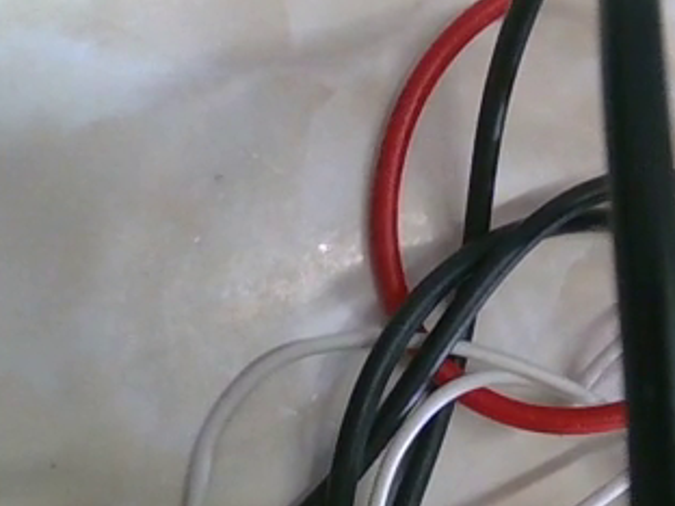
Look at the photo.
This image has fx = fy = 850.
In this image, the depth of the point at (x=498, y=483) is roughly 107 millimetres.
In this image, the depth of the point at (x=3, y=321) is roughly 88 millimetres.
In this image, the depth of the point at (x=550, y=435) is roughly 111 millimetres.
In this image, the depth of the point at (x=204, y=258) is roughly 96 millimetres.
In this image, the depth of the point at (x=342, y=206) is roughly 103 millimetres.
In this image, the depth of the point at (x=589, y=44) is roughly 120 millimetres.
